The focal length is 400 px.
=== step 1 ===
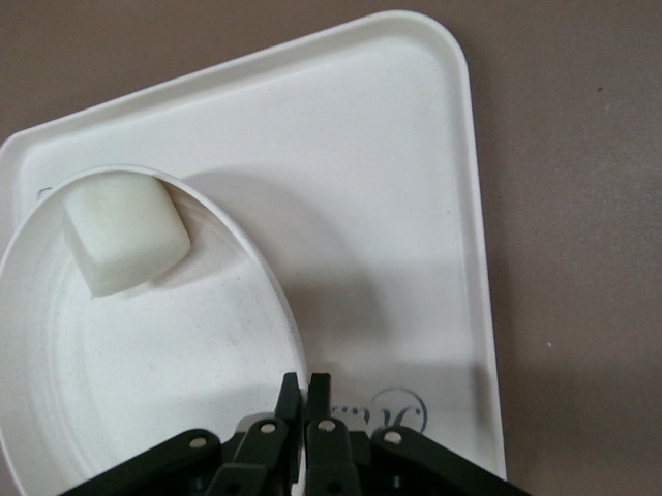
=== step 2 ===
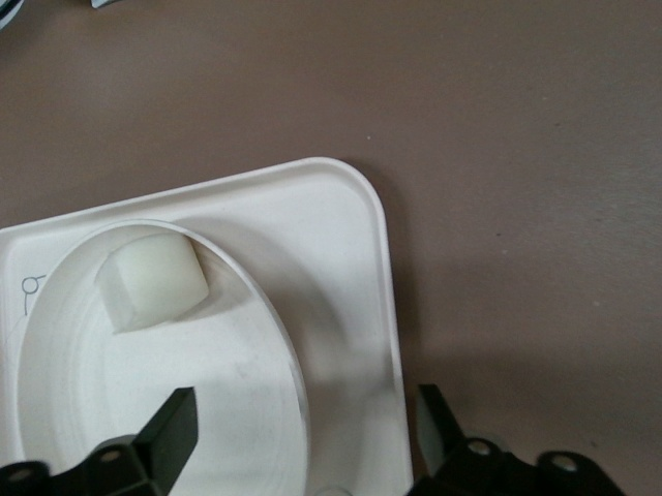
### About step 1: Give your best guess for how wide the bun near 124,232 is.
Best guess: 0.047 m.

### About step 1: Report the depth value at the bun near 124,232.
Roughly 0.169 m from the viewpoint.

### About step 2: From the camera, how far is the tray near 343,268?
About 0.192 m.

